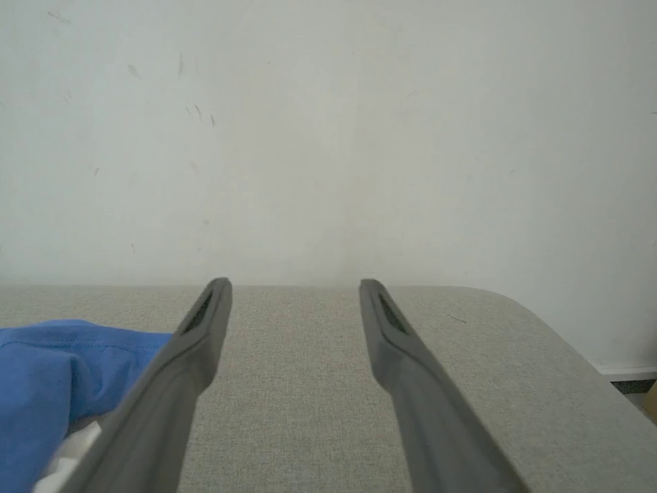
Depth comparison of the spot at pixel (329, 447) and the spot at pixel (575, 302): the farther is the spot at pixel (575, 302).
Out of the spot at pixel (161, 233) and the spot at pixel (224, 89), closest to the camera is the spot at pixel (224, 89).
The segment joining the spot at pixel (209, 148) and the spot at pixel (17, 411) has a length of 37 centimeters.
